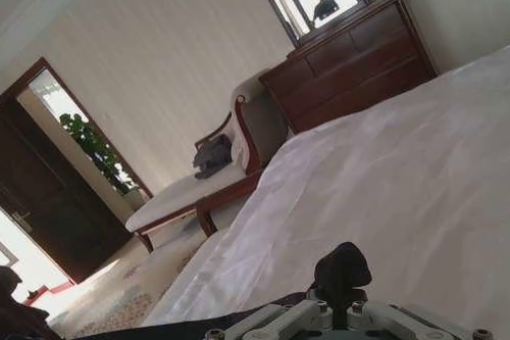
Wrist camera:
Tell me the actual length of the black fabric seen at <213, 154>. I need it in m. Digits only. 0.38
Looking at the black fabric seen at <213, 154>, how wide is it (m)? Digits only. 0.27
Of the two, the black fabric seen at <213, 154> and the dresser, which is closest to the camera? dresser
